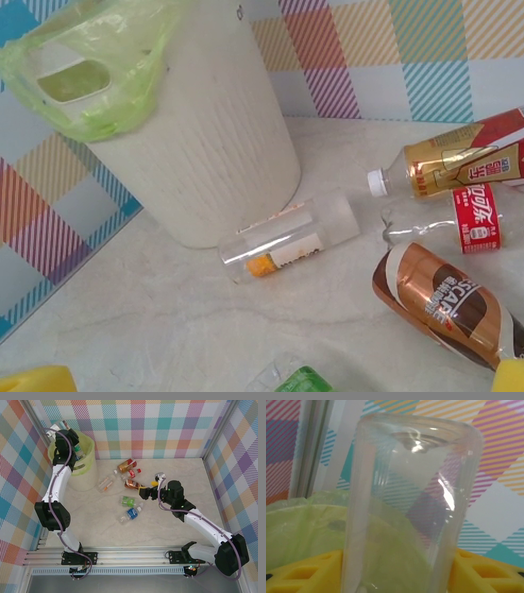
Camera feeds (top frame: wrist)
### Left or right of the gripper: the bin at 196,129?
left

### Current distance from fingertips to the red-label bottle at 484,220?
12.5 inches

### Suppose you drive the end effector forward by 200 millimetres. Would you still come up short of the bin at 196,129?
yep

